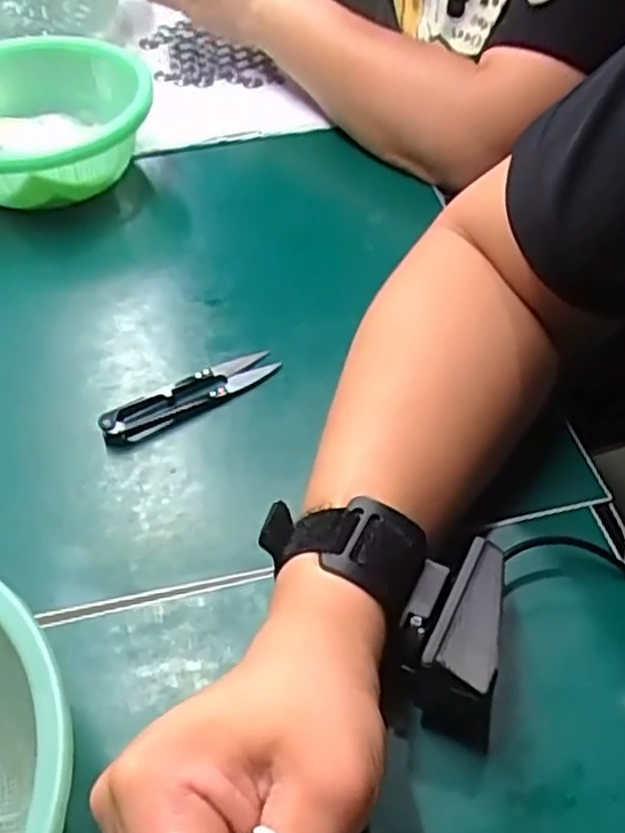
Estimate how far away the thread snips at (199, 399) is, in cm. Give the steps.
Edge pixels: (102, 436), (276, 361)
True span ≈ 10.4 cm
Span in pixels = sqrt((276 - 102)^2 + (436 - 361)^2) = 189 px
Focal length ≈ 770 px
Depth = focal length * true span / span in pixels = 770 * 10.4 / 189 = 42.4 cm
